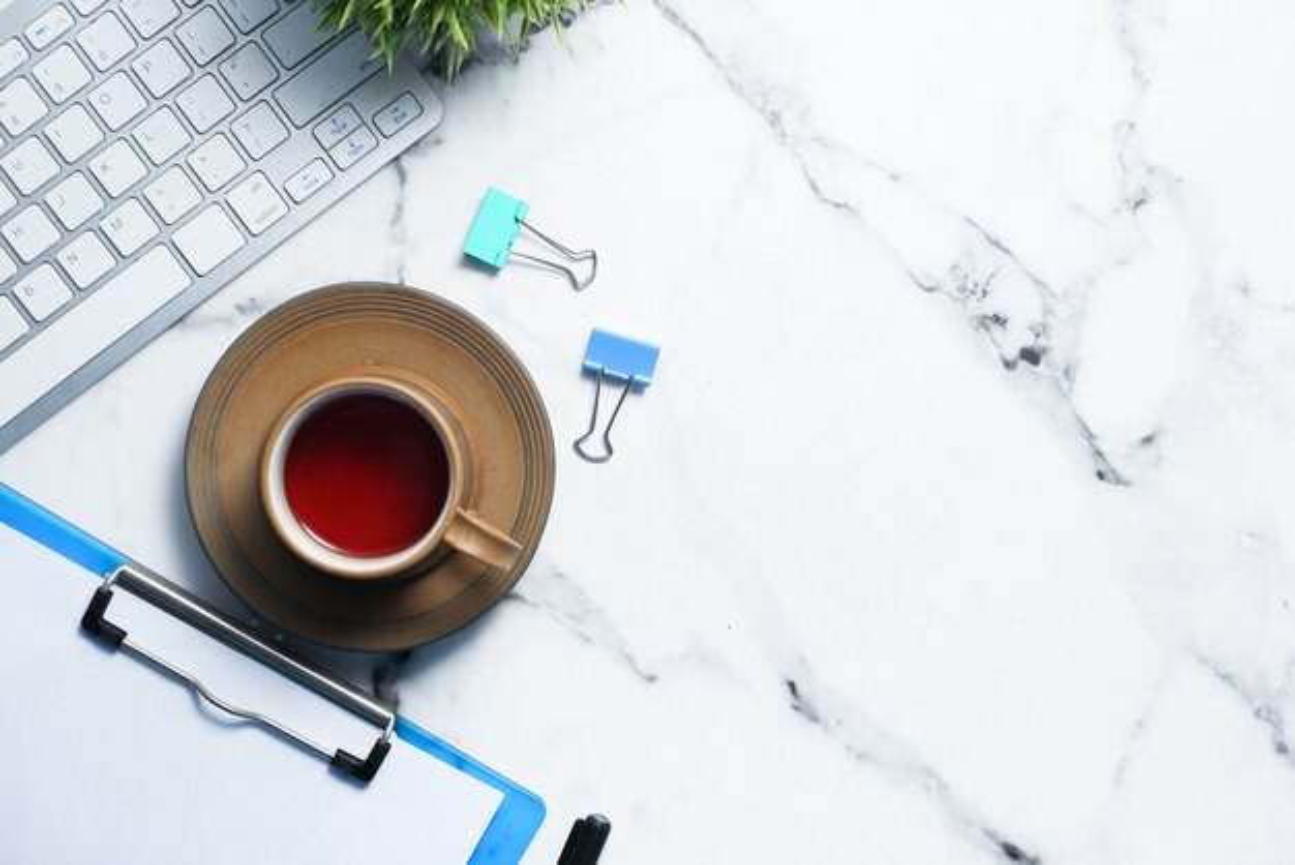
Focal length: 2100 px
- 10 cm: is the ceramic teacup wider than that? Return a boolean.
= false
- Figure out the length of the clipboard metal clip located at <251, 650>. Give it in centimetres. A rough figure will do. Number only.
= 11
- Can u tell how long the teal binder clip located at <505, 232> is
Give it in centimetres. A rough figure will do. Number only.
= 5
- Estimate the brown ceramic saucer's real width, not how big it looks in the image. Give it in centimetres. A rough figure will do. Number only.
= 12
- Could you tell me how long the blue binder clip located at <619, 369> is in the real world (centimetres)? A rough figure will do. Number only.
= 4
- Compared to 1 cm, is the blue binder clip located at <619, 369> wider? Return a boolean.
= true
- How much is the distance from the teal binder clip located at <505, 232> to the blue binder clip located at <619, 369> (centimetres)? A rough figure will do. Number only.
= 6
